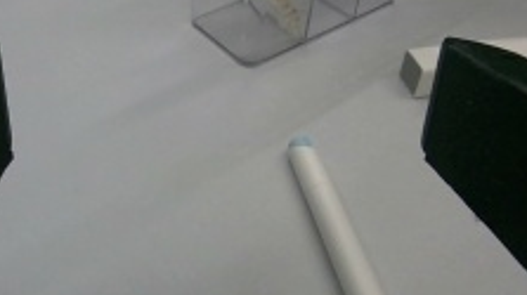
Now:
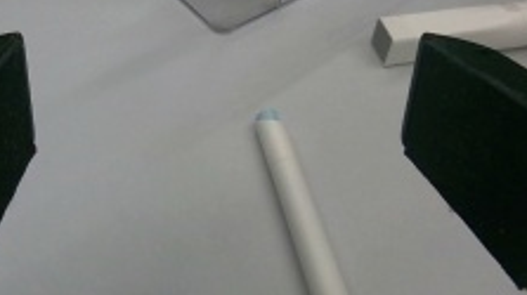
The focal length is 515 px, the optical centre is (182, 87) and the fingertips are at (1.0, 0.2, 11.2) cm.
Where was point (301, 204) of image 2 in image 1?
[340, 229]
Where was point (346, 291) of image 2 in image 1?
out of view
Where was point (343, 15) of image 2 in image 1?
[369, 50]
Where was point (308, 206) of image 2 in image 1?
[348, 231]
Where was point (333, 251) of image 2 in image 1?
[377, 280]
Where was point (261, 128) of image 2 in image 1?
[294, 155]
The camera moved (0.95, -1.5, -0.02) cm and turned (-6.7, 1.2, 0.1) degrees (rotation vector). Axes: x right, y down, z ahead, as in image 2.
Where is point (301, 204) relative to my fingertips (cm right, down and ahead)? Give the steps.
In image 1: (340, 229)
Lens distortion: small
Corrected for the turn = (340, 229) rotated by (6.7, -1.2, -0.1) degrees = (325, 165)
Parallax in y = 165 − 204 = -39 px
Pixels from centre = 165 − 87 = 78 px
Depth = (focal length × move down − pixels from centre × move ahead) ÷ parallax = (515 × (-1.5) − 78 × (-0.02)) ÷ (-39) = (-772.5 − (-1.56)) ÷ (-39) = -770.94 ÷ (-39) = 19.8 cm
Right of the camera = (x − centre x) × depth ÷ focal length = (301 − 182) × 19.8 ÷ 515 = 4.6 cm
Down from the camera = (y − centre y) × depth ÷ focal length = (204 − 87) × 19.8 ÷ 515 = 4.5 cm
From the fingertips = (right, down, depth) − fingertips = (4.6, 4.5, 19.8) − (1.0, 0.2, 11.2) = (3.6, 4.3, 8.6) cm
Between the fingers? no
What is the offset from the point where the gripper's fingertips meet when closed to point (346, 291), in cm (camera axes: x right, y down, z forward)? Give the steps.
In image 1: out of view, so can't triangulate
Depth by eye ≈ 18.2 cm
Right of the camera = (x − centre x) × depth ÷ focal length = (346 − 182) × 18.2 ÷ 515 = 5.8 cm
Down from the camera = (y − centre y) × depth ÷ focal length = (291 − 87) × 18.2 ÷ 515 = 7.2 cm
From the fingertips = (right, down, depth) − fingertips = (5.8, 7.2, 18.2) − (1.0, 0.2, 11.2) = (4.8, 7.0, 7.0) cm
Between the fingers? no
